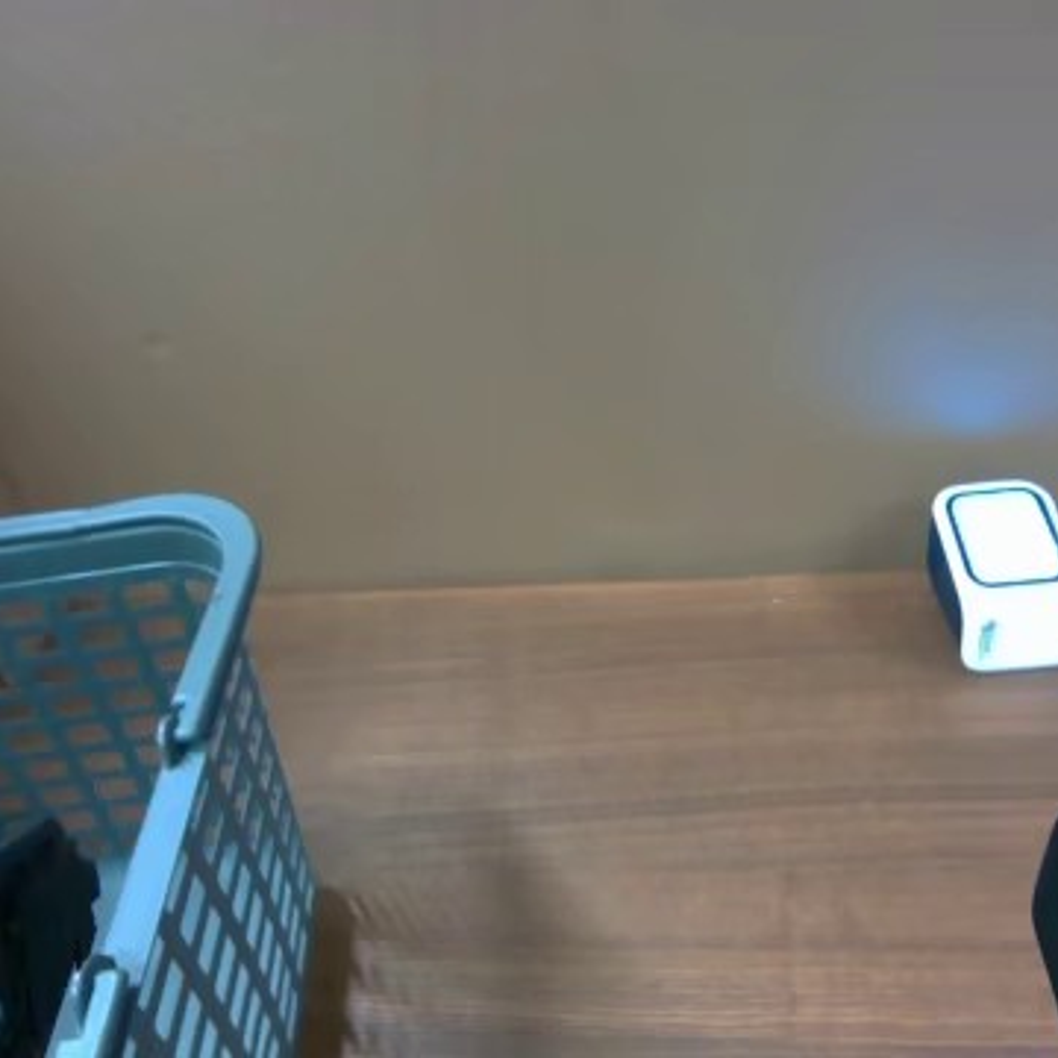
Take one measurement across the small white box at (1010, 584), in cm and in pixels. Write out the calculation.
Real span ≈ 13.9 cm
Opposite edges: (977, 484), (1037, 665)
Span in pixels = √((1037 - 977)² + (665 - 484)²) = 191 px
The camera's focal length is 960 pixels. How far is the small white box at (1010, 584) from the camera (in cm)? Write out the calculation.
Distance = focal length · real span / span in pixels = 960 · 13.9 / 191 = 69.9 cm
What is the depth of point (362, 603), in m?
0.844
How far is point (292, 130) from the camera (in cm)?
63.0
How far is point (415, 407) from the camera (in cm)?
75.0
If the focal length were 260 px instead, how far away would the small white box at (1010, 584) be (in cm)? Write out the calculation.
Distance = focal length · real span / span in pixels = 260 · 13.9 / 191 = 18.9 cm
